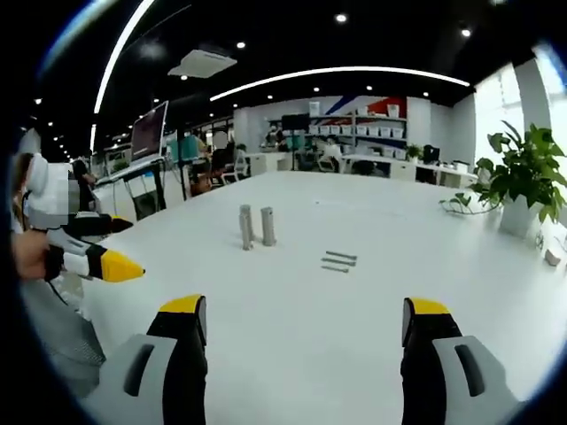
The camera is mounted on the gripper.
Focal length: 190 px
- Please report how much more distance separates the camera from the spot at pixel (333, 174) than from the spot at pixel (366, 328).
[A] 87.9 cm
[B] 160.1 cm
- A
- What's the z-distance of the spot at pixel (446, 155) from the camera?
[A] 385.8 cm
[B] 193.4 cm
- A
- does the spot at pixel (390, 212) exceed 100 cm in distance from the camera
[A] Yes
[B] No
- B
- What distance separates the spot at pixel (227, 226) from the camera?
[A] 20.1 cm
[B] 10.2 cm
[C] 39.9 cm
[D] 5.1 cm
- C
